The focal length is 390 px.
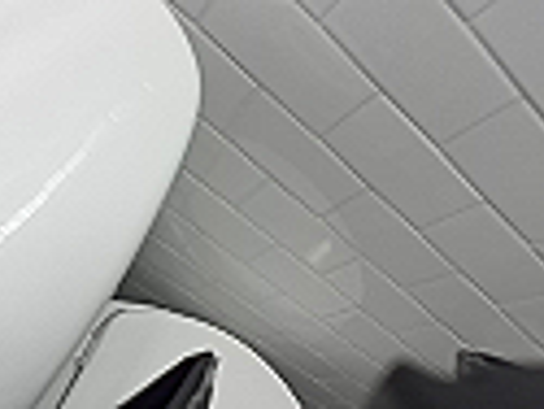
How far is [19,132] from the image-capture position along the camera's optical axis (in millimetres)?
187

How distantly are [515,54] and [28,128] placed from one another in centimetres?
33.6

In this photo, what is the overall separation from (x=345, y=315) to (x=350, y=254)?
5.13 inches

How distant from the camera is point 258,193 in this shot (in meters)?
0.481

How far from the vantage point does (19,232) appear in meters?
0.172

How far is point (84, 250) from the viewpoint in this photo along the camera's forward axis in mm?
192

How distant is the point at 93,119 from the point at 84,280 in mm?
89

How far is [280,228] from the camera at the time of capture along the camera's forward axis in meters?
0.507

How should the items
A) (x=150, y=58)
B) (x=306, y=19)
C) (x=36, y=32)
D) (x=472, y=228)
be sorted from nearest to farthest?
(x=36, y=32) → (x=150, y=58) → (x=306, y=19) → (x=472, y=228)

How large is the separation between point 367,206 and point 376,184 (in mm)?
32

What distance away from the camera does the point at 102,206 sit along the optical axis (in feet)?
0.661

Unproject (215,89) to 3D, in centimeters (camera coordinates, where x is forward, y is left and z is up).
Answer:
(40.7, 5.9, 11.9)

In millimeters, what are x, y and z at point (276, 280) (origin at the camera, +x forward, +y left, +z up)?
(576, -6, -113)

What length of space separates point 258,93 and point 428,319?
37.6cm

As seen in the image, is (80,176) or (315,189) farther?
(315,189)

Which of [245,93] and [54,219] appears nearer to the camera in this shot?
[54,219]

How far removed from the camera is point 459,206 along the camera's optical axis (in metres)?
0.404

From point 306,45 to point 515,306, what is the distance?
388mm

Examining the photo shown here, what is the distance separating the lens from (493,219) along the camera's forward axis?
40.0cm

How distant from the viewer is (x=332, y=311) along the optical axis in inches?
22.91

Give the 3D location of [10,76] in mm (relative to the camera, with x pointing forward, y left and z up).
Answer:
(197, 132, 65)

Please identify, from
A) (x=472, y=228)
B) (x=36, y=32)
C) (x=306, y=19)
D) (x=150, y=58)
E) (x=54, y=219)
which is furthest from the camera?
(x=472, y=228)

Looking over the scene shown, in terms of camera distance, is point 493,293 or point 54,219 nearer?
point 54,219
